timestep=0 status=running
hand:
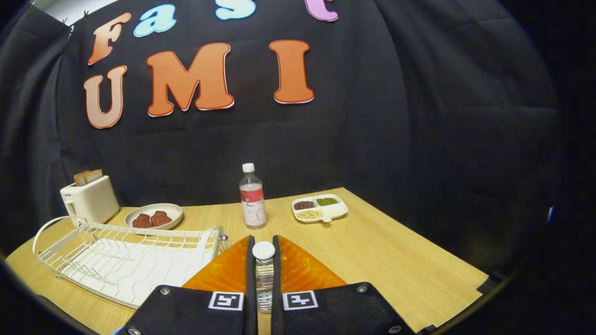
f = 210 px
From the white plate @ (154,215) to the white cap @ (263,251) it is 22.5 inches.
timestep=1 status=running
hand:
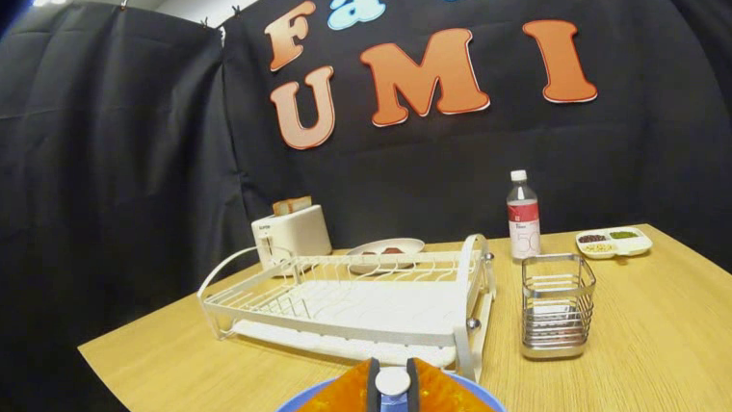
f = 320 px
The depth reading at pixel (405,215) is 36.1 inches.
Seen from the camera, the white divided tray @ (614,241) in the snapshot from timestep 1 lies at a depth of 18.5 inches.
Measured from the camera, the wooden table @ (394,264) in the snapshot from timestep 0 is 12.6 inches away.
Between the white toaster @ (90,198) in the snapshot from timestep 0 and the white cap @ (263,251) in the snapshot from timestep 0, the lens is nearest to the white cap.
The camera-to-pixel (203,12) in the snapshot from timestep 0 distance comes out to 22.1 inches.
